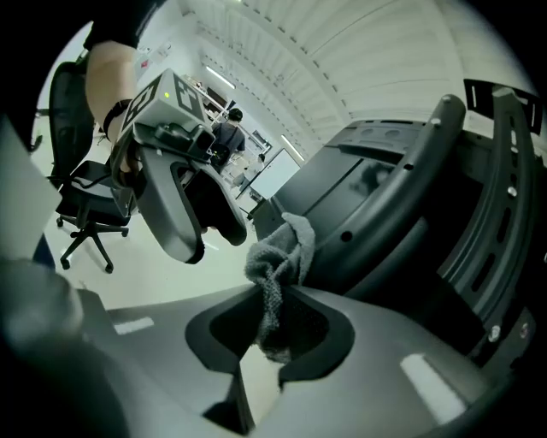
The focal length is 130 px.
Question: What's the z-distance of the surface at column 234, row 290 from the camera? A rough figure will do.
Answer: 0.1 m

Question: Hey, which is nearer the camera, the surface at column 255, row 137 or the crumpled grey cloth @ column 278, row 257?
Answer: The crumpled grey cloth @ column 278, row 257

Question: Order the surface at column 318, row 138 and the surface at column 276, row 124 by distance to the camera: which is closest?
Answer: The surface at column 318, row 138

